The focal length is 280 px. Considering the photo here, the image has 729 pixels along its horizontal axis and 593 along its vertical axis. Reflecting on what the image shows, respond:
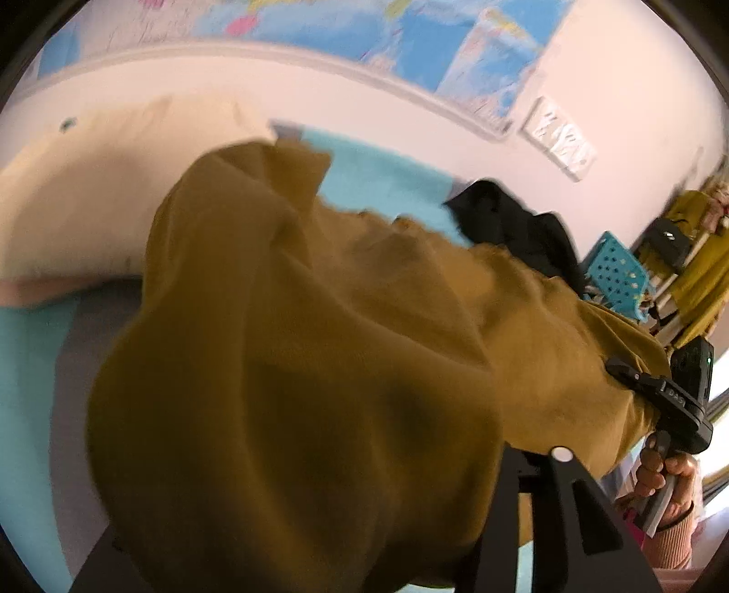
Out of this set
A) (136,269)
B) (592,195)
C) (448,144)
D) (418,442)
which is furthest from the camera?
(592,195)

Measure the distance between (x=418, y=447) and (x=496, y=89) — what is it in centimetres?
44.1

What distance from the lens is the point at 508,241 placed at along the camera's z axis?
34.9cm

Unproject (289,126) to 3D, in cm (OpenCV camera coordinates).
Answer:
(-9.3, -22.4, 28.0)

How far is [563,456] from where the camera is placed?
58mm

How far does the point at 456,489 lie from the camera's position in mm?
54

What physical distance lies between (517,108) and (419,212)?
24.4 cm

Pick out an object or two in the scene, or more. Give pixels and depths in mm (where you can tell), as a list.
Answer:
- black garment [510, 223]: 351 mm
- teal sheet [377, 178]: 342 mm
- large mustard-brown garment [319, 365]
- blue perforated basket [614, 273]

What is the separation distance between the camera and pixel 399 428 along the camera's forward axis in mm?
62

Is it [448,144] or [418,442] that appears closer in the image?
[418,442]

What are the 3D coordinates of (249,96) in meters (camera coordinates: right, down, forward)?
(-0.138, -0.252, 0.238)

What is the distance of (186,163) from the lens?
122 mm

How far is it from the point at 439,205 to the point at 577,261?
0.864 ft

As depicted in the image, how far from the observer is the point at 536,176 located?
0.404 meters

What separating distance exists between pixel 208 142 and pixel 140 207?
67 millimetres

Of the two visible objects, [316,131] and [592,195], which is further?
[592,195]

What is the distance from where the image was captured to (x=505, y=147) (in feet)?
1.155

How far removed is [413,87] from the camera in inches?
10.58
